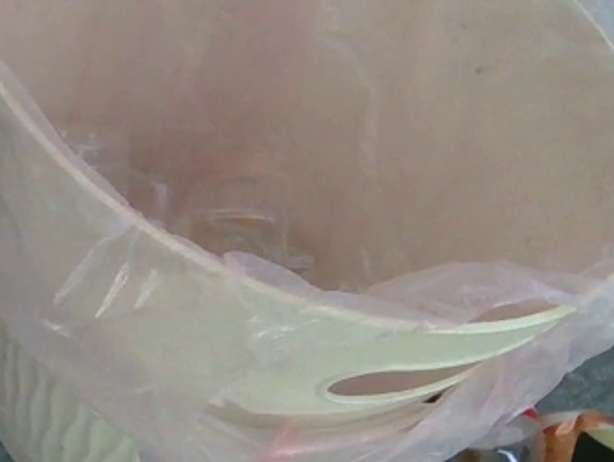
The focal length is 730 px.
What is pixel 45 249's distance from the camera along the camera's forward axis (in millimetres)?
178

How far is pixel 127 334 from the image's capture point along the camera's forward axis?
18.2 cm

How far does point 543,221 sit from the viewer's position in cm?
32.8

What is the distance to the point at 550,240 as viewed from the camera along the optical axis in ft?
1.03

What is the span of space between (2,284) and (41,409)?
0.446ft

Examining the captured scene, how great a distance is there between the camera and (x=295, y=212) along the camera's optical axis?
482mm

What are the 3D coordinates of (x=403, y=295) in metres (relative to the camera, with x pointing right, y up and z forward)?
(0.026, -0.018, 0.206)

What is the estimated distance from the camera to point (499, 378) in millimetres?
249

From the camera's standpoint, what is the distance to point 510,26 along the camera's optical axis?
0.35 metres

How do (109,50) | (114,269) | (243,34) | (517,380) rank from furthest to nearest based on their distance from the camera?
(243,34) → (109,50) → (517,380) → (114,269)

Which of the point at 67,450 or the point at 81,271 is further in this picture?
the point at 67,450

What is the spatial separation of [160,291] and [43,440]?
0.657ft

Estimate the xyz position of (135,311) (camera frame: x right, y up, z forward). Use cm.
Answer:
(-4.3, -2.0, 17.8)

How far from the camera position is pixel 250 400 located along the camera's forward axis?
0.22 m

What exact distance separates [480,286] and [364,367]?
0.126ft

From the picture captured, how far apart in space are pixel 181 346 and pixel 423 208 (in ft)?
0.81

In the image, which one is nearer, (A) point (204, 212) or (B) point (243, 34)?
(B) point (243, 34)

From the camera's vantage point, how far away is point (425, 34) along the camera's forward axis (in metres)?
0.38

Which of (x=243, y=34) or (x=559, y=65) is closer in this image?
(x=559, y=65)

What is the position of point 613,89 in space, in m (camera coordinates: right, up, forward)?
(0.122, 0.057, 0.309)

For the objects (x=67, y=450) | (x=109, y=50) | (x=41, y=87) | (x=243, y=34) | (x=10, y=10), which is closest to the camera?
(x=10, y=10)

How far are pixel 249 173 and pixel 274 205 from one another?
28mm
